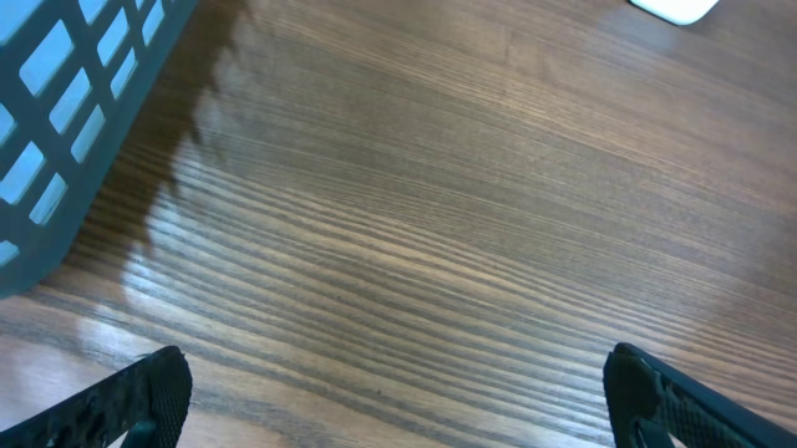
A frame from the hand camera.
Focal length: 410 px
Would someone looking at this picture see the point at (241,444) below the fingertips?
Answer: Yes.
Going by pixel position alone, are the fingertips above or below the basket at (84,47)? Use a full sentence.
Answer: The fingertips appear below the basket at (84,47) in the image.
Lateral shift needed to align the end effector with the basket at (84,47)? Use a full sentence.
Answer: Laterally, the basket lies away from the gripper tips by 0.119 m left.
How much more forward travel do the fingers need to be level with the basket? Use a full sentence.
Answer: To be level with the basket, the gripper must still advance 0.095 m.
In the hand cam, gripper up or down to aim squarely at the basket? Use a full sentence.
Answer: In the wrist camera image, pointing straight at the basket requires the gripper to move up.
